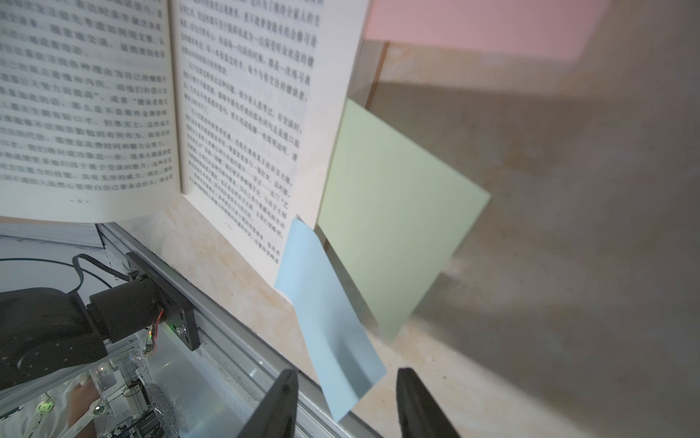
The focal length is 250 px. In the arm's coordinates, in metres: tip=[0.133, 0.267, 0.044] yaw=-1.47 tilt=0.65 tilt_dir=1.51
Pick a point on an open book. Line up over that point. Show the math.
Open book: at (241, 114)
Spot straight below the gripper: (388, 319)
Offset right in the image ≈ -0.084 m
Offset up in the image ≈ 0.087 m
Image right, in the arm's axes = (cos(yaw), sin(yaw)) = (cos(-1.47), sin(-1.47)) = (0.101, -0.995)
Image up, in the arm's axes = (-sin(yaw), cos(yaw)) = (0.995, 0.101)
Move = offset right · image right + offset up · image up = -0.084 · (0.101, -0.995) + 0.087 · (0.995, 0.101) = (0.078, 0.092) m
New position = tip + move = (0.133, 0.267) + (0.078, 0.092) = (0.211, 0.359) m
Distance to move = √(0.078² + 0.092²) = 0.121 m
Already lined up (within 0.02 m)? 0.121 ≥ 0.02, so no
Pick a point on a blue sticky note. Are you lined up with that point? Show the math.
Blue sticky note: at (322, 303)
Spot straight below the gripper: (388, 319)
Offset right in the image ≈ -0.026 m
Offset up in the image ≈ 0.007 m
Image right, in the arm's axes = (cos(yaw), sin(yaw)) = (cos(-1.47), sin(-1.47)) = (0.101, -0.995)
Image up, in the arm's axes = (-sin(yaw), cos(yaw)) = (0.995, 0.101)
Move = offset right · image right + offset up · image up = -0.026 · (0.101, -0.995) + 0.007 · (0.995, 0.101) = (0.004, 0.027) m
New position = tip + move = (0.133, 0.267) + (0.004, 0.027) = (0.137, 0.294) m
Distance to move = √(0.004² + 0.027²) = 0.027 m
Lined up (within 0.02 m)? 0.027 ≥ 0.02, so no
